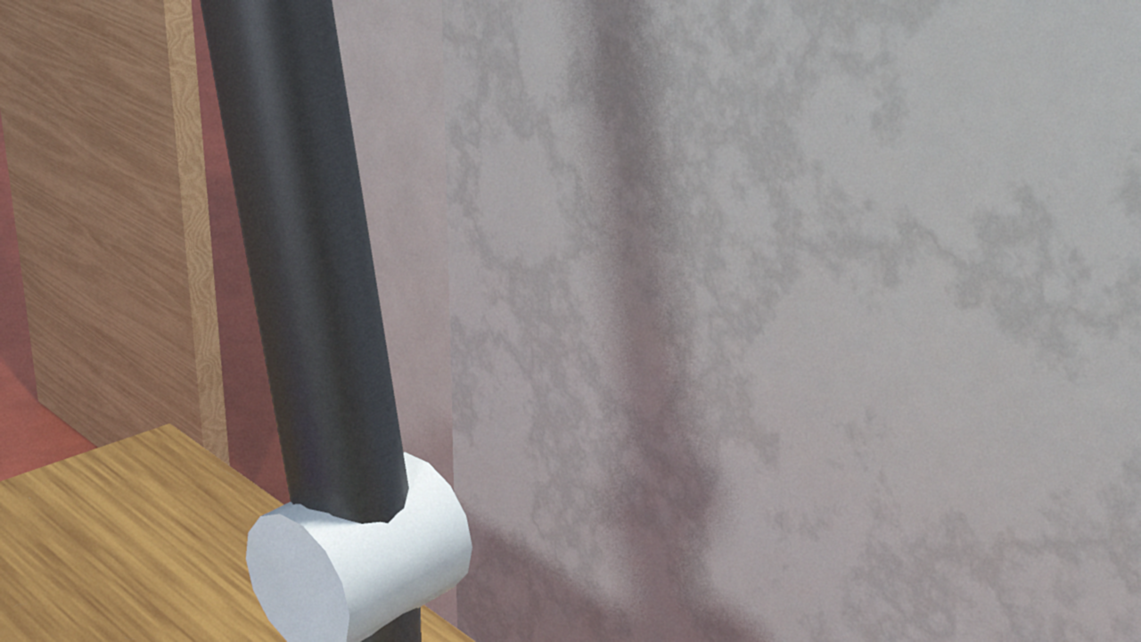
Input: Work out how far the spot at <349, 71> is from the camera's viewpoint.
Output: Around 188.7 centimetres.
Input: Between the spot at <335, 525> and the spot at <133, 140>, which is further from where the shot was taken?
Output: The spot at <133, 140>.
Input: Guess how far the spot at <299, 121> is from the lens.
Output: Around 58.3 centimetres.
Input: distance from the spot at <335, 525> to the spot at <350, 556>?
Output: Around 1.2 centimetres.
